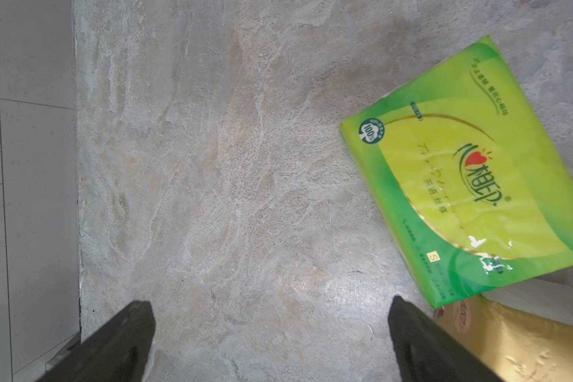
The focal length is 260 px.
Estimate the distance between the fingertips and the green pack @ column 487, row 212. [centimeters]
13.6 cm
